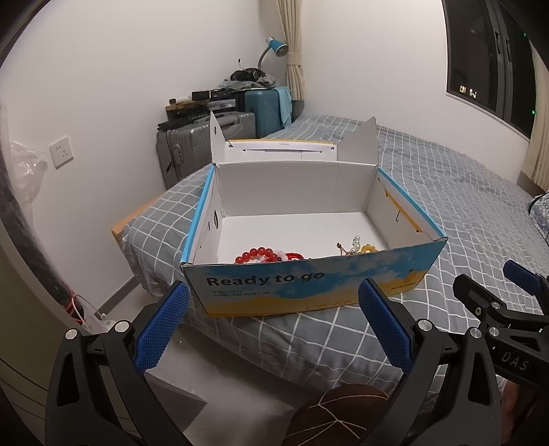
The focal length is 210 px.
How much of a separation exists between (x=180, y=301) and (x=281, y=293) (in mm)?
152

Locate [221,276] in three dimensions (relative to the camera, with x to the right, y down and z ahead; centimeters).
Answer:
(-5.2, 5.1, 20.3)

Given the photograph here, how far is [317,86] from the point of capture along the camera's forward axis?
1.165m

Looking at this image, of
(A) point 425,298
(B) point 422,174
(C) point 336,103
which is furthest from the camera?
(C) point 336,103

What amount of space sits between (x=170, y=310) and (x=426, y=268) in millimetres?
329

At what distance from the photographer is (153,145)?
793 mm

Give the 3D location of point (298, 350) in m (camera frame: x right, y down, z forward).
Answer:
(0.035, 0.179, 0.264)

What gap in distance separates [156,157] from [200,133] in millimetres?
290

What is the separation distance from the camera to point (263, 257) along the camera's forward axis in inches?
12.85

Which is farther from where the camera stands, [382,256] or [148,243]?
[148,243]

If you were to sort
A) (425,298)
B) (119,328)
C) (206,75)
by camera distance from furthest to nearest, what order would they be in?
(206,75) > (425,298) > (119,328)

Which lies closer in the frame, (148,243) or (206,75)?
(148,243)

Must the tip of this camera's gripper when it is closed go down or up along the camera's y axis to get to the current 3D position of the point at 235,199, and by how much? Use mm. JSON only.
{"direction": "up", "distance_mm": 85}

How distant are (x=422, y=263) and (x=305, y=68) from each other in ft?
4.617

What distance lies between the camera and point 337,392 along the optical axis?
233mm

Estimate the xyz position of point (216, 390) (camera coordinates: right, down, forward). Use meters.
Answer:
(-0.207, 0.603, 0.578)

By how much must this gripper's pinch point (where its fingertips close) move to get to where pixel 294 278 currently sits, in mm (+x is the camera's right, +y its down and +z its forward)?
(23, 21, 87)

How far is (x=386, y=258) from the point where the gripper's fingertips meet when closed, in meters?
0.156

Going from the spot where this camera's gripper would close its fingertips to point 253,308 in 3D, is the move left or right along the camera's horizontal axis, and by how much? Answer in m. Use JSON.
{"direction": "left", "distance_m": 0.025}

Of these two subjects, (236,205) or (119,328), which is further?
(236,205)

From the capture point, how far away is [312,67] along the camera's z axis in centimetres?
109.7

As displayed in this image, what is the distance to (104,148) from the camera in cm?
58.7

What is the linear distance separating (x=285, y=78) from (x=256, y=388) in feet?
5.346

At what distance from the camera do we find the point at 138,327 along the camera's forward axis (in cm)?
6.6

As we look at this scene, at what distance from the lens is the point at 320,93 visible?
1190 mm

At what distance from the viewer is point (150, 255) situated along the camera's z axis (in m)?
0.376

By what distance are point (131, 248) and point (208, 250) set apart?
0.269 metres
